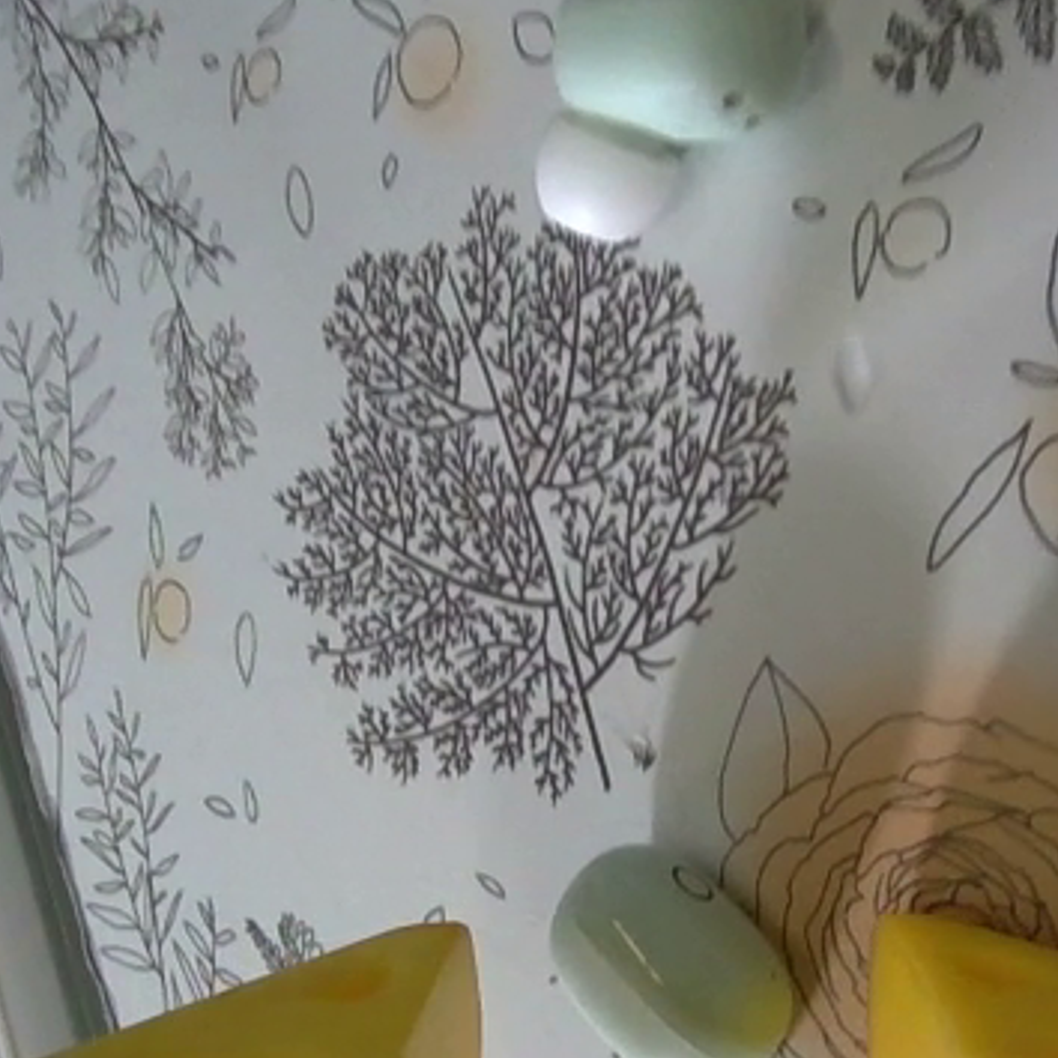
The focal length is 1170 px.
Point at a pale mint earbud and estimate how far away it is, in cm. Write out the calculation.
Pixel: (673, 978)
Endpoints: (601, 1037), (783, 971)
Apparent size = sqrt((783 - 601)**2 + (1037 - 971)**2) = 194 px
True size ~ 1.6 cm
Depth = focal length * true size / apparent size = 1170 * 1.6 / 194 = 9.6 cm
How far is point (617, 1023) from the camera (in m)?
0.096
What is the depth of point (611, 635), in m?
0.110
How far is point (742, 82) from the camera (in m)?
0.092
